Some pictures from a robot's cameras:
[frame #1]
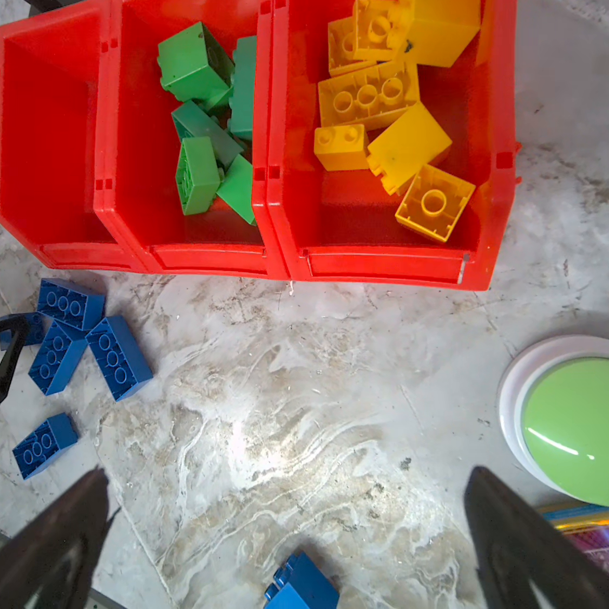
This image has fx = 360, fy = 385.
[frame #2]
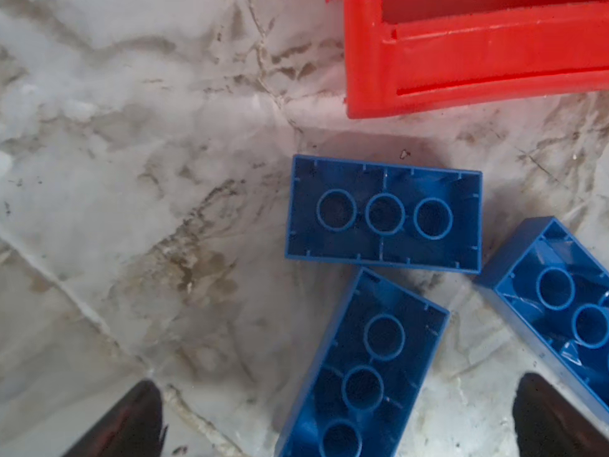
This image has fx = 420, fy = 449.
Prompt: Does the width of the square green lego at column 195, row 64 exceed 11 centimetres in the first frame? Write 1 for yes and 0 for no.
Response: 0

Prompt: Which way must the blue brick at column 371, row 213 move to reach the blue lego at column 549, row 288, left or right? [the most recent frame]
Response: right

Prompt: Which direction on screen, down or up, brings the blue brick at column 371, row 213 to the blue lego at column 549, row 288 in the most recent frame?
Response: down

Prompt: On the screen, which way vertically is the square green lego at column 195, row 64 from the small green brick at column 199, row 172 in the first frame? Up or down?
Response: up

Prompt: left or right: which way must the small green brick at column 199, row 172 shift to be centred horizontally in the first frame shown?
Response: right

